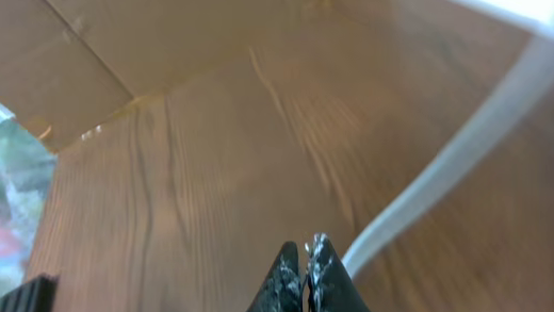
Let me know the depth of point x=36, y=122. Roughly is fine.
approximately 72 centimeters

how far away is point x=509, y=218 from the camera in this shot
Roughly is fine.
approximately 29 centimeters

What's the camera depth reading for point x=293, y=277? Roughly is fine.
approximately 8 centimeters

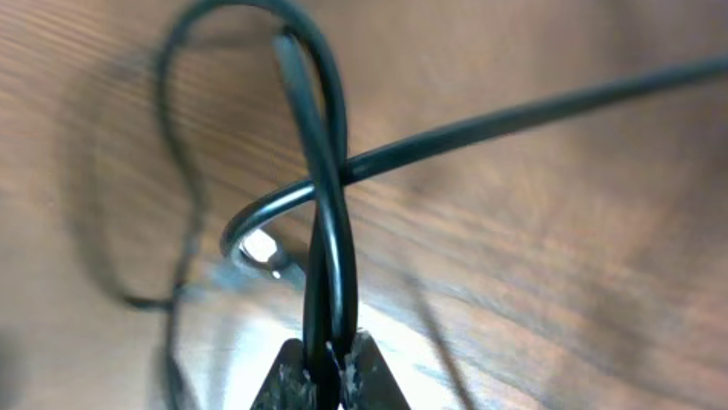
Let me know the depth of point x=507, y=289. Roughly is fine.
approximately 22 centimeters

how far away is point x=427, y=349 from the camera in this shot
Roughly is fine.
approximately 23 centimeters

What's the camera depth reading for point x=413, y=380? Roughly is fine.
approximately 23 centimeters

